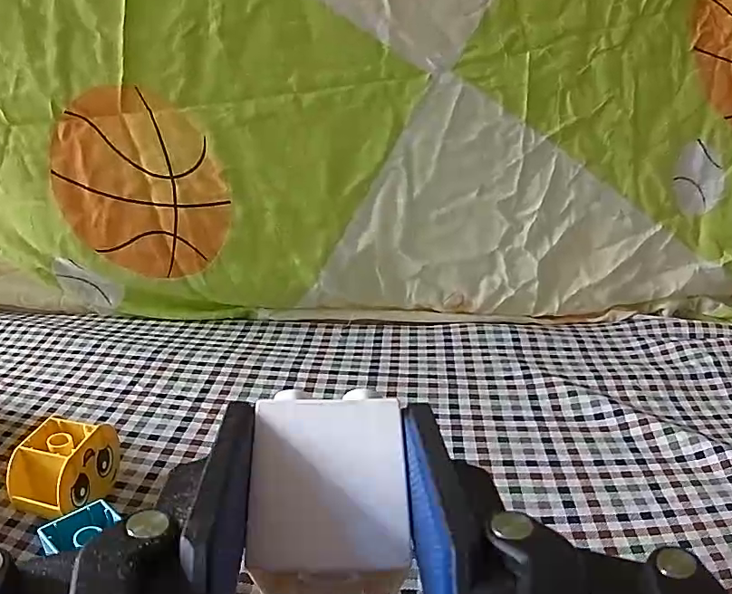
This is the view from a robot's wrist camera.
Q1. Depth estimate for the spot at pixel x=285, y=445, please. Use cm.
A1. ~10.9 cm.

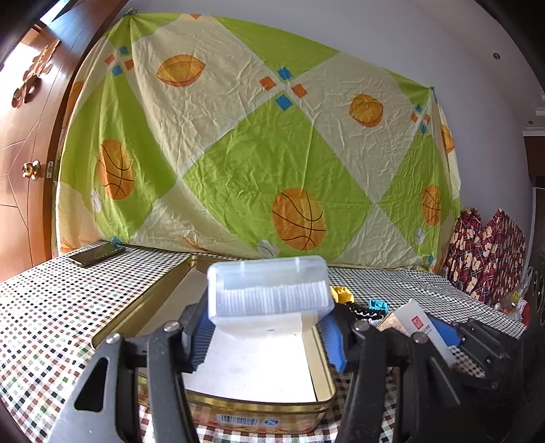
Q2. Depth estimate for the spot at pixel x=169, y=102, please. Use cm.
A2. ~42.1 cm.

